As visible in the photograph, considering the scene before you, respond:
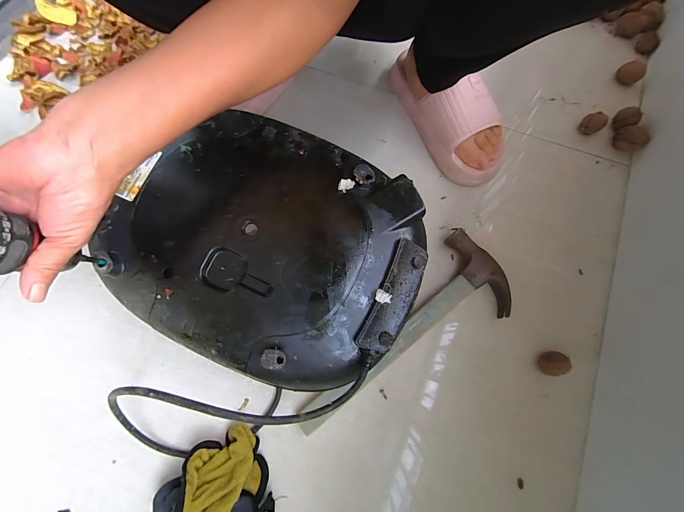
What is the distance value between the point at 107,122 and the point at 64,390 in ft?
1.257

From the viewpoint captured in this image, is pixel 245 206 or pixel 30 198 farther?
pixel 245 206

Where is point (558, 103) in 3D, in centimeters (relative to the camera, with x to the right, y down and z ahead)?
(38.0, -26.8, 51.4)

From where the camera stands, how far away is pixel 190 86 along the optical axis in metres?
0.215

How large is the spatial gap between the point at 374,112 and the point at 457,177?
0.638 ft

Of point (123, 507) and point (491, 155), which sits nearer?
point (123, 507)

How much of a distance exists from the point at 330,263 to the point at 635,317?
1.165ft

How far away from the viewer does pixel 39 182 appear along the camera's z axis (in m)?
0.205

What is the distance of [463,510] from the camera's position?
0.347 meters

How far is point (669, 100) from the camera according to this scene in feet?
1.534

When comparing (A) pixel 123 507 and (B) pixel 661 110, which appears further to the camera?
(B) pixel 661 110

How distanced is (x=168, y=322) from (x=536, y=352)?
441 mm

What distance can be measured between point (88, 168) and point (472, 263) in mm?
409

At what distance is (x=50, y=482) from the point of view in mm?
353

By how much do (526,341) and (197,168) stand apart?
0.458 meters

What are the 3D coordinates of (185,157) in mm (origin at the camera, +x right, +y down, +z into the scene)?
(-172, -109, 321)

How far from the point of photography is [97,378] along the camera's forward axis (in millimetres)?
389

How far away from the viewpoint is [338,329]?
0.302 m

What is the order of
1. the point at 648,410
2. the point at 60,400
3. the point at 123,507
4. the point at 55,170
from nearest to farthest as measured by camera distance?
1. the point at 55,170
2. the point at 648,410
3. the point at 123,507
4. the point at 60,400

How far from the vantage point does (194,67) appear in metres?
0.213

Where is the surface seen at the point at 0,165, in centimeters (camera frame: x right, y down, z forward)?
(-23.2, -6.1, 19.9)

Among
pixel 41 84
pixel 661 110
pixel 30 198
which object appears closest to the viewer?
pixel 30 198

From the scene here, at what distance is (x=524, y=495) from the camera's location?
1.079 ft
